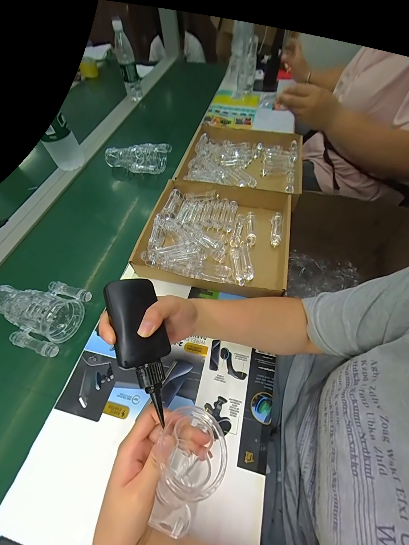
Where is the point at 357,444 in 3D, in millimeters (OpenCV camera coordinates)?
(163, 184, 239)

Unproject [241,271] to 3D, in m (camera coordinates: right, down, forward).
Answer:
(0.077, -0.002, 0.471)

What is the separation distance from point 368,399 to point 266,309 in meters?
0.161

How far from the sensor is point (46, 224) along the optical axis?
2.070 feet

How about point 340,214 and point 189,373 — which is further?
point 340,214

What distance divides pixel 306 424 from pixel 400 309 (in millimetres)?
258

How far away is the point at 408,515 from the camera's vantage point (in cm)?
18.6

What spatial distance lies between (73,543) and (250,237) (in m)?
0.554

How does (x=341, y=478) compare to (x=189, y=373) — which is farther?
(x=189, y=373)

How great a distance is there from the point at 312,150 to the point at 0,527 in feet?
3.748

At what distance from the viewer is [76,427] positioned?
34.8 centimetres

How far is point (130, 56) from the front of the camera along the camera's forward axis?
0.873 meters

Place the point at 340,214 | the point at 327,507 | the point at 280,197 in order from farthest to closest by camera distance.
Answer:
the point at 340,214
the point at 280,197
the point at 327,507

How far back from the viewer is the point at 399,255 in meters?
0.810

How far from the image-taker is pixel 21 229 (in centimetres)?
58.9

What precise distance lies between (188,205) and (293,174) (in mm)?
311

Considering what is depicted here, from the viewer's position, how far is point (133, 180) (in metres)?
0.718

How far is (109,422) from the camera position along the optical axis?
34.9 cm

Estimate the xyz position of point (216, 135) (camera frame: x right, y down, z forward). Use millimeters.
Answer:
(40, -468, 764)

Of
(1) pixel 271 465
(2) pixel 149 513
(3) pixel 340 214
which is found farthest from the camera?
(3) pixel 340 214

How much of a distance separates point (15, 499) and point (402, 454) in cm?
46.8

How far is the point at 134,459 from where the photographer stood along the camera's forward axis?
8.57 inches

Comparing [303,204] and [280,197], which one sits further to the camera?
[303,204]
